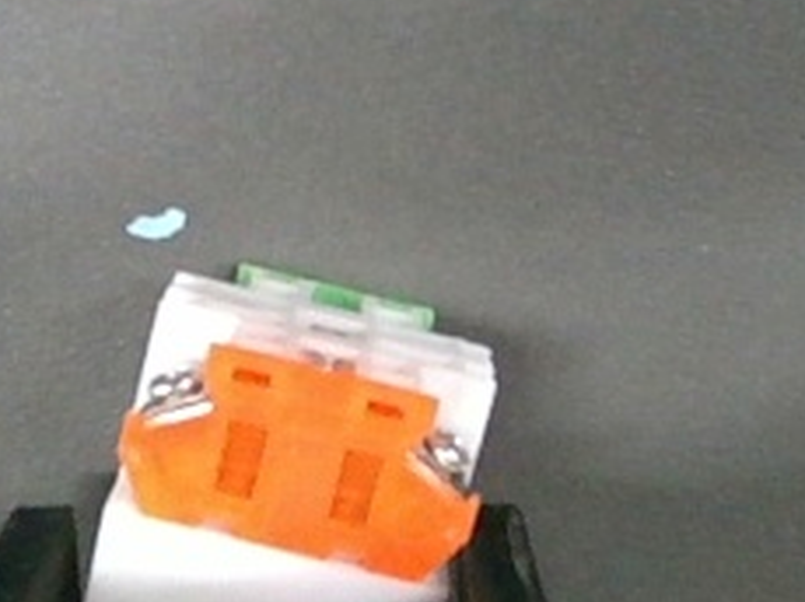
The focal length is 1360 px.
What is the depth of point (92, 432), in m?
0.168
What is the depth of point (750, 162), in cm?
15.8
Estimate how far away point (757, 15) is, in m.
0.155
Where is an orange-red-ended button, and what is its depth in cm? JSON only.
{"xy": [299, 463], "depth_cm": 13.8}
